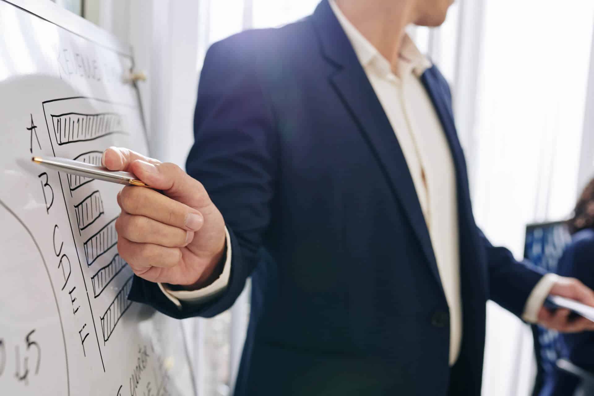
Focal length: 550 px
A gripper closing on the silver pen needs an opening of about 10 mm.
